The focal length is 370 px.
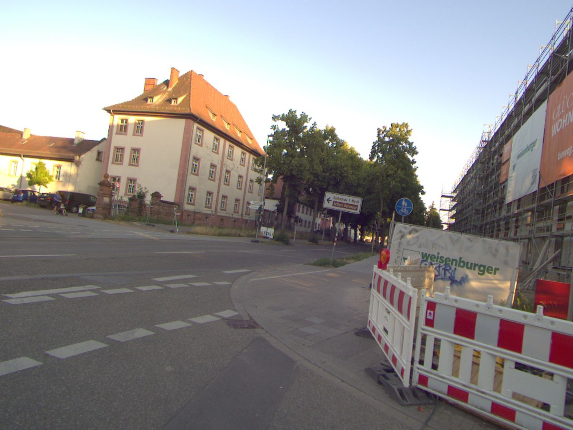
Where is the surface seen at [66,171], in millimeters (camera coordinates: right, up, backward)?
(-26233, 4910, -46134)

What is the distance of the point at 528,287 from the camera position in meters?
20.7

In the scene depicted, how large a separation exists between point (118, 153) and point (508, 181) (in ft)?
141

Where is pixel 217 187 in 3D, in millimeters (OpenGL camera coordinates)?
(-8690, 3315, -47688)

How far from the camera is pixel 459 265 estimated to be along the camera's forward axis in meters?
9.33

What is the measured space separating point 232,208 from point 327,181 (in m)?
14.5

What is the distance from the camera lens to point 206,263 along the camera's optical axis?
12.2 meters

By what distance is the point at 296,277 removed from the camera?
36.9 ft

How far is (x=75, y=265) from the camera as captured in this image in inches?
337

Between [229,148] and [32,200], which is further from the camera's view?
[229,148]

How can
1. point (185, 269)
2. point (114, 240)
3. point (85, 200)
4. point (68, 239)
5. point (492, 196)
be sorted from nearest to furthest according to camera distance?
point (185, 269) < point (68, 239) < point (114, 240) < point (85, 200) < point (492, 196)

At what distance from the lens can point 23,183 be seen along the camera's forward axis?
48462 millimetres

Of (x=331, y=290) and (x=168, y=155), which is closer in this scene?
(x=331, y=290)

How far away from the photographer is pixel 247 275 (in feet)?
34.9

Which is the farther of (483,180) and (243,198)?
(243,198)

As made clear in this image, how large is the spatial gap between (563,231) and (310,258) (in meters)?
13.8

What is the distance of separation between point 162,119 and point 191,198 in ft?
29.1

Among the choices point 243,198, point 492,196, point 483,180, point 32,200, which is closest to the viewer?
point 32,200

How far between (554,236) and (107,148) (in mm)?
44414

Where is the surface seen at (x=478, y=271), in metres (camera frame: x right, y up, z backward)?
(4.91, -1.38, -9.05)

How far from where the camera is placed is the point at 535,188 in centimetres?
2424

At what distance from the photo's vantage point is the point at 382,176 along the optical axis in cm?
4164

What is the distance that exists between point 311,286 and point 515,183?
2700 cm
